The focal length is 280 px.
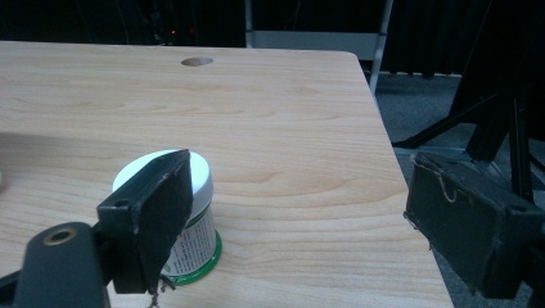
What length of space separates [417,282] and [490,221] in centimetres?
9.3

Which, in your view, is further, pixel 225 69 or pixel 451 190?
pixel 225 69

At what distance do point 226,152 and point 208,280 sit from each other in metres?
0.11

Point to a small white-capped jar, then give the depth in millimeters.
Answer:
(197, 241), 131 millimeters

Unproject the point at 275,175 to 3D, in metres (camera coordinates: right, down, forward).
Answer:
(0.003, 0.016, 0.209)

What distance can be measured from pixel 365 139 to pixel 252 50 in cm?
31.5

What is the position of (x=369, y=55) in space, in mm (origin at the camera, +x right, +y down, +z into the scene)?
(528, -531, 1507)

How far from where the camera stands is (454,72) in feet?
6.78

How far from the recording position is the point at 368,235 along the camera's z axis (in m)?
0.16

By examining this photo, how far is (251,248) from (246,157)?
0.09 meters

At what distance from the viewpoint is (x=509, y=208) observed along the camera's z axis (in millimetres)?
61

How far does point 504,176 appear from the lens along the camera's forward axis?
1.15m

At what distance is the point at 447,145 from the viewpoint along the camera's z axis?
132.8 cm

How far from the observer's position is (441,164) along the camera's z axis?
0.08 metres

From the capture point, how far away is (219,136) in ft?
0.83

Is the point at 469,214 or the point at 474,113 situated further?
the point at 474,113

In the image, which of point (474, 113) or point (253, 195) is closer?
point (253, 195)

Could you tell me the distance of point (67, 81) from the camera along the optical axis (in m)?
0.37
